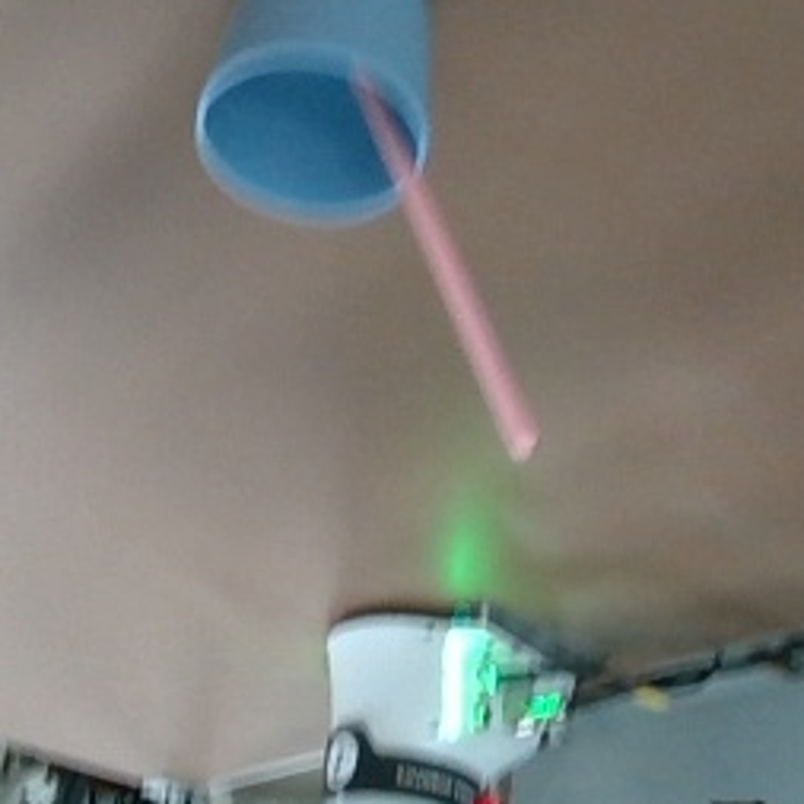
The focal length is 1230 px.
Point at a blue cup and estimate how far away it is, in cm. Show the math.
Location: (335, 7)
Endpoints: (222, 50), (428, 56)
Apparent size = √((428 - 222)² + (56 - 50)²) = 206 px
Actual size ≈ 6.9 cm
Distance from the camera = focal length × actual size / apparent size = 1230 × 6.9 / 206 = 41.2 cm
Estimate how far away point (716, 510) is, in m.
0.833
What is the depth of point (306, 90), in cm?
47.4
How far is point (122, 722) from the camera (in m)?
1.364
